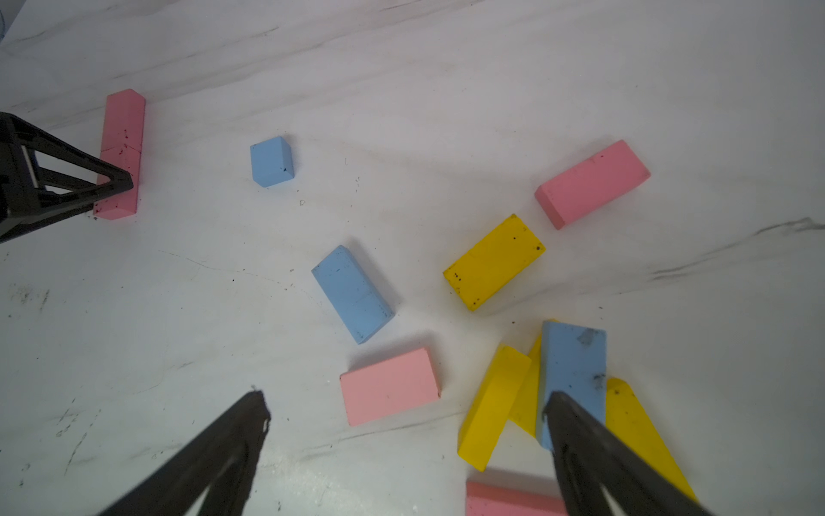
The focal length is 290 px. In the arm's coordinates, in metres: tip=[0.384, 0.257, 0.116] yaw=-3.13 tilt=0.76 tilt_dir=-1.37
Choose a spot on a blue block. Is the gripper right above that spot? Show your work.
Blue block: pixel (574, 362)
Where the gripper would land: (428, 376)
Error right in the image ~ 0.079 m
Error up in the image ~ 0.011 m
Image right, in the arm's axes = (cos(yaw), sin(yaw)) = (cos(-3.13), sin(-3.13)) = (-1.000, -0.012)
Image up, in the arm's axes = (-sin(yaw), cos(yaw)) = (0.012, -1.000)
Move = error right * image right + error up * image up = 0.079 * (-1.000, -0.012) + 0.011 * (0.012, -1.000) = (-0.079, -0.012) m
Target = tip + move = (0.384, 0.257) + (-0.079, -0.012) = (0.305, 0.245) m
Length of the move = sqrt((-0.079)**2 + (-0.012)**2) = 0.080 m
Lined up (within 0.02 m)? 0.080 >= 0.02, so no
